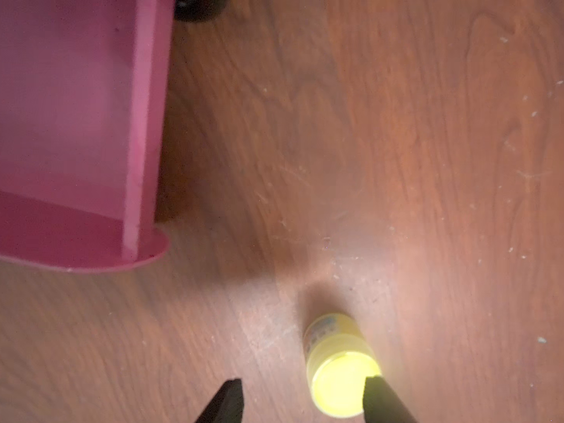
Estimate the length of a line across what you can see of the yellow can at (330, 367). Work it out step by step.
True size: about 3.2 cm
Opposite edges: (307, 373), (373, 357)
Apparent size = sqrt((373 - 307)^2 + (373 - 357)^2) = 68 px
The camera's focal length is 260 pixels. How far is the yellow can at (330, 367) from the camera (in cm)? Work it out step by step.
Depth = focal length * true size / apparent size = 260 * 3.2 / 68 = 12.2 cm
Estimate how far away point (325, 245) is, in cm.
14.1
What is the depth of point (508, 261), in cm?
15.3
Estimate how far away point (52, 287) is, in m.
0.133
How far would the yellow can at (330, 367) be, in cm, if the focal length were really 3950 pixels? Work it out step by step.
Depth = focal length * true size / apparent size = 3950 * 3.2 / 68 = 185.9 cm
